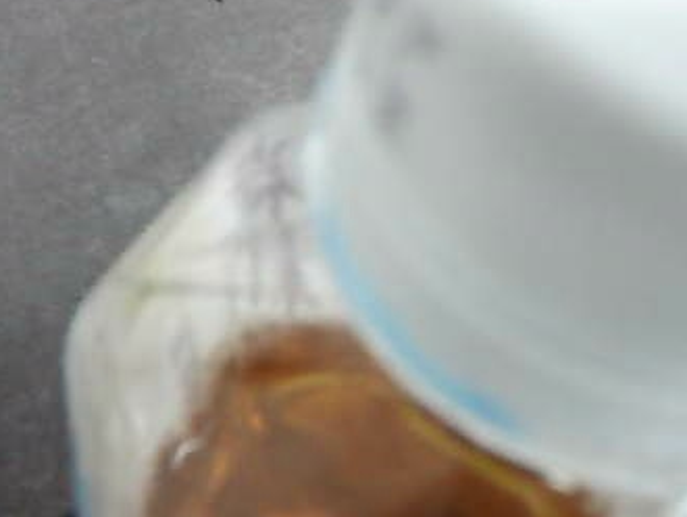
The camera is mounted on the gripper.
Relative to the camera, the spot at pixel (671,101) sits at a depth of 45.4 cm.
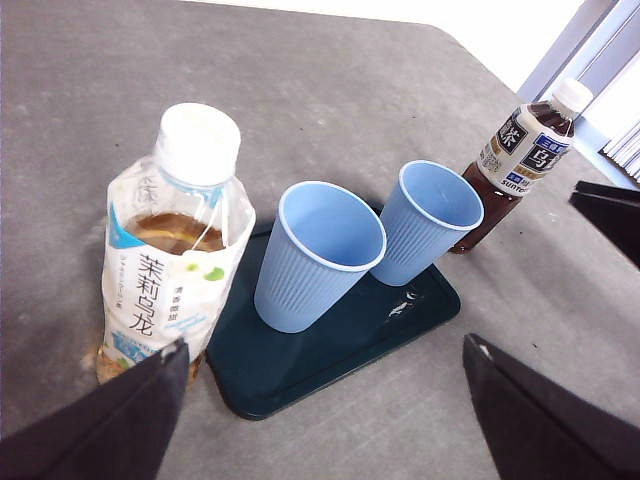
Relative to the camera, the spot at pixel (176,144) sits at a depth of 17.0 cm.
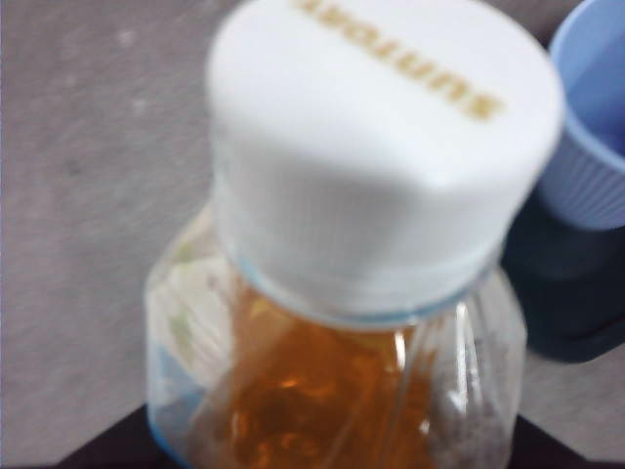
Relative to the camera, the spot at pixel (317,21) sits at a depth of 22.5 cm.
